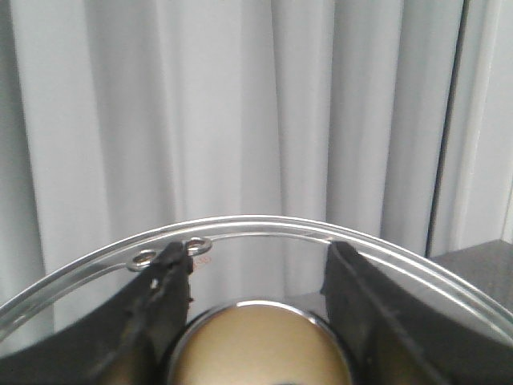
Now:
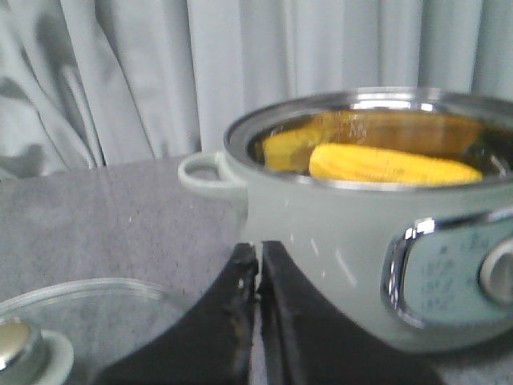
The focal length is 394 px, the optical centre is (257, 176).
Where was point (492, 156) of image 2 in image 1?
out of view
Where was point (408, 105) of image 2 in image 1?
out of view
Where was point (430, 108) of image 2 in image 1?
out of view
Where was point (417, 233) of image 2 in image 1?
out of view
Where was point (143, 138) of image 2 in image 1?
out of view
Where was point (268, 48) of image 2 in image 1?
[148, 219]
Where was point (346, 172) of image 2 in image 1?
out of view
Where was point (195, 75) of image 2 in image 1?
[44, 255]
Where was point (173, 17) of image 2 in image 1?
[11, 190]
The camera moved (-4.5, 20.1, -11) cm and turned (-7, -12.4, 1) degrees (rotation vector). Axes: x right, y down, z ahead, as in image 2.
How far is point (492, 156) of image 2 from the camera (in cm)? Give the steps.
In image 1: out of view, so can't triangulate
Estimated depth ≈ 34.5 cm
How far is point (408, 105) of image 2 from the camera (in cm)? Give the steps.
In image 1: out of view, so can't triangulate
Estimated depth ≈ 38.9 cm
